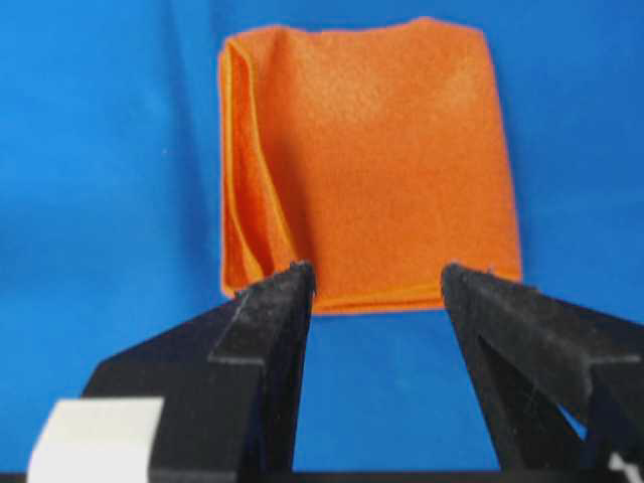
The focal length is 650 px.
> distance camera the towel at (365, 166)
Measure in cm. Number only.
34
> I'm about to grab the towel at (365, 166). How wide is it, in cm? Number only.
15
